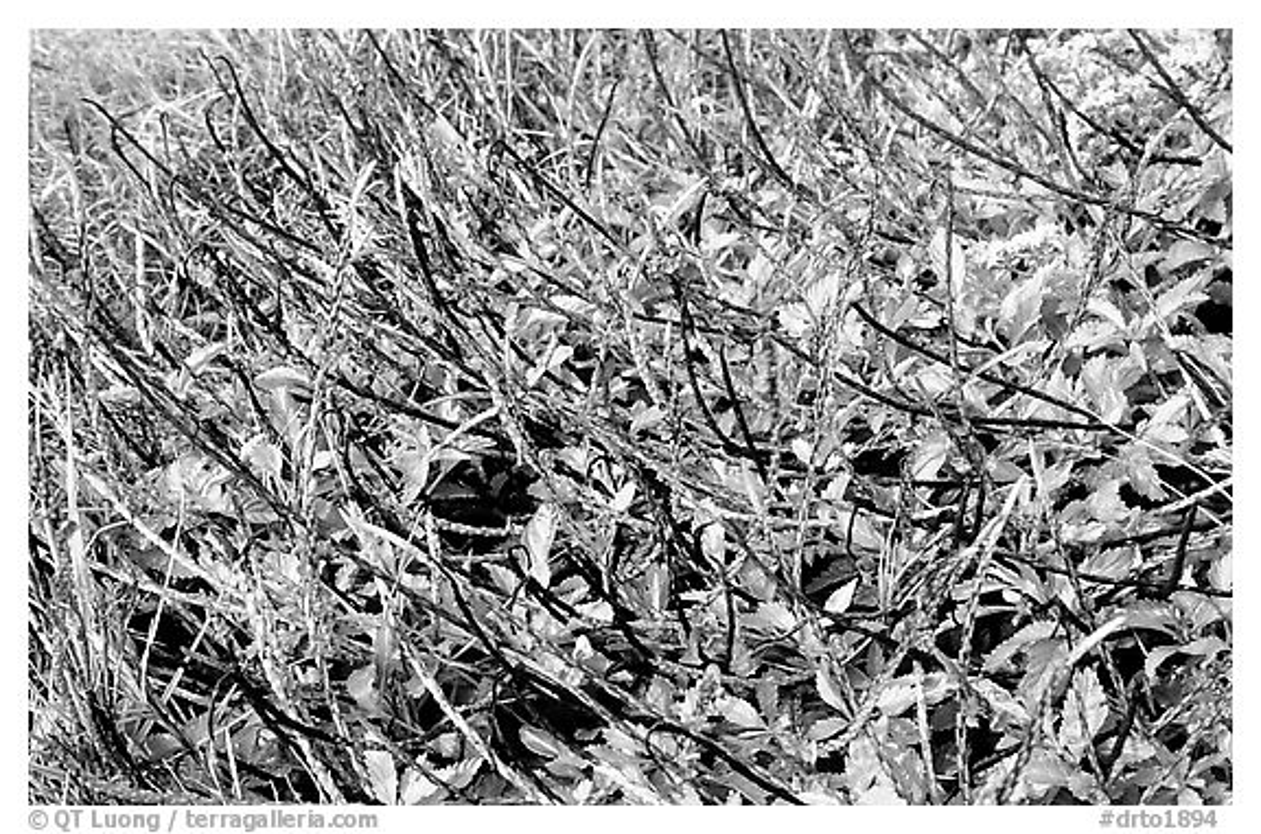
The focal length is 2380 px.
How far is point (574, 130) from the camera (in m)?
2.13
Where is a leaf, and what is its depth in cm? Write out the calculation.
Position in the image: (1082, 712)
Edges: (1076, 756), (1091, 668)
Size in pixels = √((1091 − 1076)² + (756 − 668)²) = 89 px
Actual size ≈ 6.0 cm
Depth = focal length × actual size / size in pixels = 2380 × 6.0 / 89 = 160.4 cm
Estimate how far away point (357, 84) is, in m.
2.06
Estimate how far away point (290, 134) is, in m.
2.13
